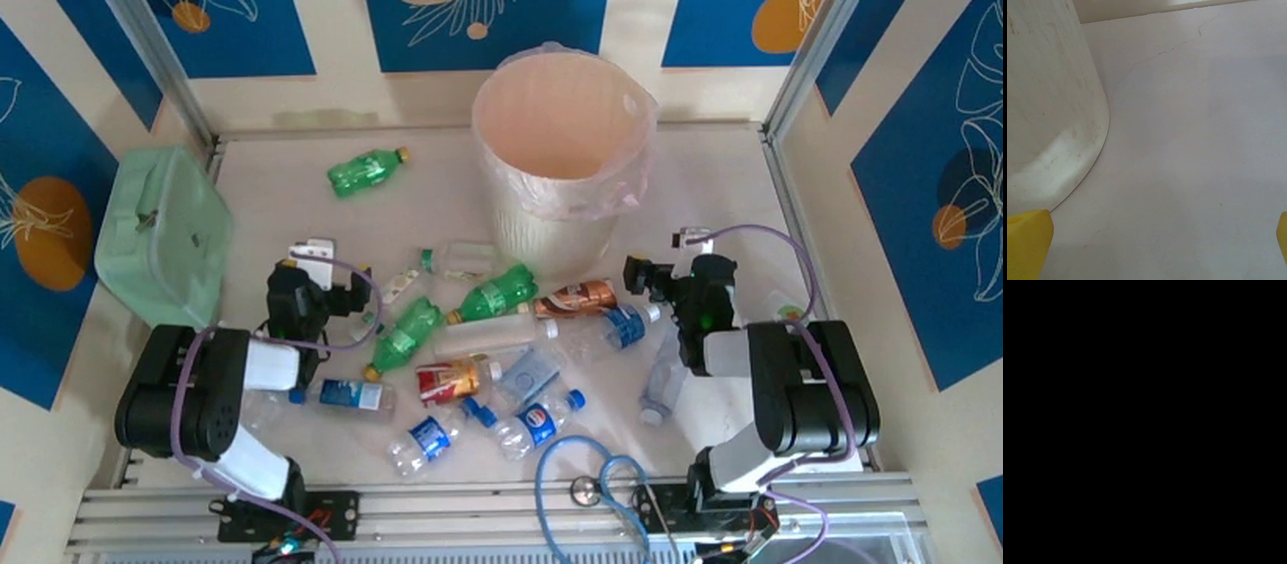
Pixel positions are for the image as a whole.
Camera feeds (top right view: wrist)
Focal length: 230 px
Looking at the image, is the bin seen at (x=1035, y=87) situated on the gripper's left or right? left
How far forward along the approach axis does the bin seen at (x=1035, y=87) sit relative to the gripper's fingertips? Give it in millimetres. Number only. 54
